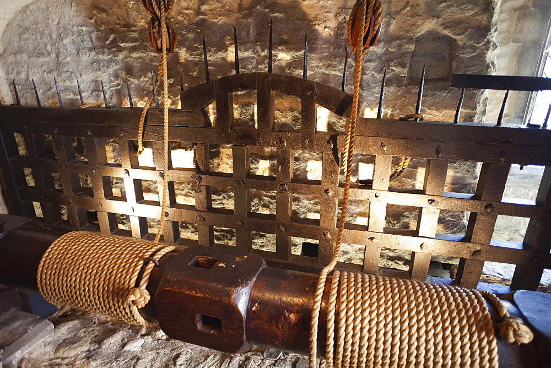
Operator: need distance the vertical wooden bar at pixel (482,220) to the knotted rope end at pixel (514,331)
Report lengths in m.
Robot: 0.87 m
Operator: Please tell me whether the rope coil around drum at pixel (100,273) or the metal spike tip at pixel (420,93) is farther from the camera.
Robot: The metal spike tip
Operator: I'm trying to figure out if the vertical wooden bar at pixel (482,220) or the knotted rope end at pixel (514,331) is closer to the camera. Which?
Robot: The knotted rope end
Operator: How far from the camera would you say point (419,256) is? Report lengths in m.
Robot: 2.10 m
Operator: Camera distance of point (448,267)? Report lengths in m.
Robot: 2.67 m
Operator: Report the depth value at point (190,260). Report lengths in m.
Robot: 1.50 m
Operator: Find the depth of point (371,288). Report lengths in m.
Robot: 1.37 m
